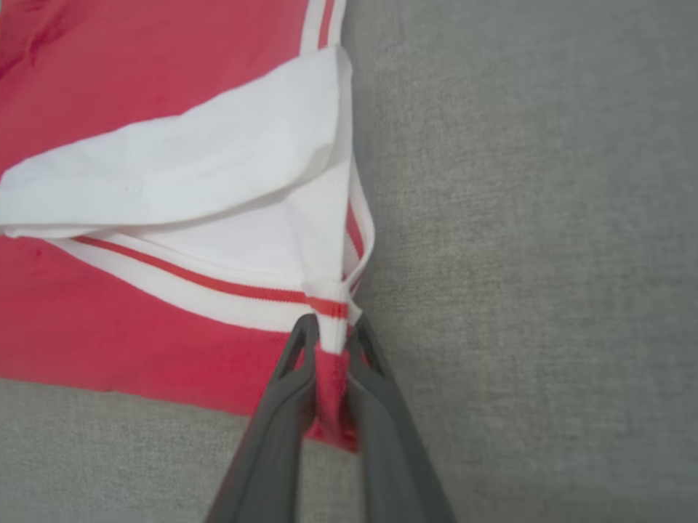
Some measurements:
### In this image, is point column 502, row 101 over 0.15 metres away from the camera? Yes or no?
No.

### camera to point column 109, row 481 distance pls
[m]
0.125 metres.

### Camera distance of point column 534, row 492 (m)?
0.085 metres.

